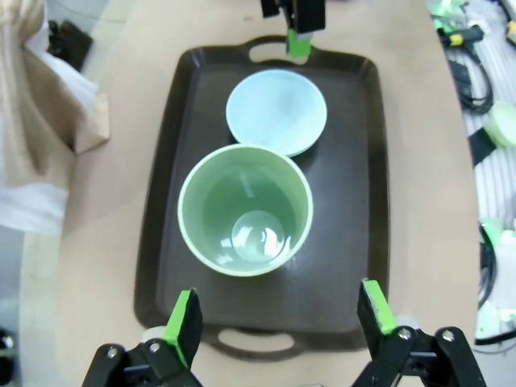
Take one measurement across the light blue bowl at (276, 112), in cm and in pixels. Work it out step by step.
Physical span: about 11.5 cm
Edge pixels: (229, 97), (325, 123)
Apparent span = sqrt((325 - 229)^2 + (123 - 97)^2) = 99 px
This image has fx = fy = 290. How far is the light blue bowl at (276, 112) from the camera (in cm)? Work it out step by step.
Distance = focal length * physical span / apparent span = 290 * 11.5 / 99 = 33.7 cm
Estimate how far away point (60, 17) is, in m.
1.435
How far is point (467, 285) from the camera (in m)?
0.313
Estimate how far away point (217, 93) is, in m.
0.396
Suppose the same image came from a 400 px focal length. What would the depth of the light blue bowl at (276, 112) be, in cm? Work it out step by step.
Distance = focal length * physical span / apparent span = 400 * 11.5 / 99 = 46.5 cm
